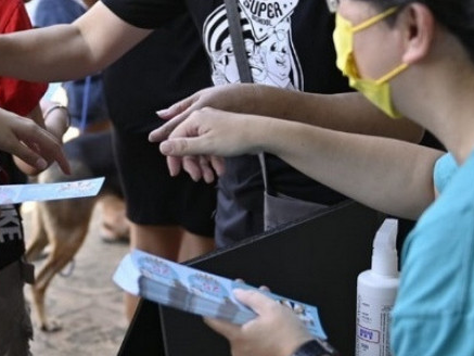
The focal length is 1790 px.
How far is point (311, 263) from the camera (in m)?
1.99
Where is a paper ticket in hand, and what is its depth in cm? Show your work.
Location: (199, 290)
Endpoints: (115, 271), (325, 331)
Apparent size = √((325 - 115)² + (331 - 271)²) = 218 px
Actual size ≈ 22.2 cm
Depth = focal length · actual size / apparent size = 1790 · 22.2 / 218 = 182.3 cm
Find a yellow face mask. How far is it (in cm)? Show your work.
Location: (351, 67)
Endpoints: (338, 13), (391, 117)
Apparent size = √((391 - 338)² + (117 - 13)²) = 117 px
Actual size ≈ 11.4 cm
Depth = focal length · actual size / apparent size = 1790 · 11.4 / 117 = 174.4 cm
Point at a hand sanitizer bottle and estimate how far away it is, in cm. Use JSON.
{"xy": [376, 317], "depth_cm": 192.9}
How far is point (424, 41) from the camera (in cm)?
164.1
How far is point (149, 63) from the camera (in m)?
3.17
